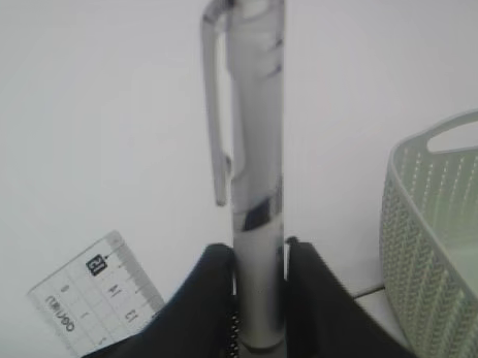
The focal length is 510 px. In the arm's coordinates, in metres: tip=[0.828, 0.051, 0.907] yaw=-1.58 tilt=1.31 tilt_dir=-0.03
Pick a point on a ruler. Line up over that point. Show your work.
Ruler: at (98, 299)
Spot straight below the gripper: (261, 279)
Gap right in the picture ~ -0.044 m
Gap up in the picture ~ 0.015 m, after correcting for the viewing angle (in raw pixels, the point is below the landing spot)
Picture right, in the arm's axes = (cos(yaw), sin(yaw)) = (cos(-1.58), sin(-1.58)) = (-0.009, -1.000)
Picture up, in the arm's axes = (-sin(yaw), cos(yaw)) = (1.000, -0.009)
Move = gap right * picture right + gap up * picture up = -0.044 * (-0.009, -1.000) + 0.015 * (1.000, -0.009) = (0.015, 0.044) m
Target = tip + move = (0.828, 0.051) + (0.015, 0.044) = (0.843, 0.095) m
Length of the move = sqrt(0.015**2 + 0.044**2) = 0.046 m
Lined up before moving (within 0.02 m)? 0.046 >= 0.02, so no
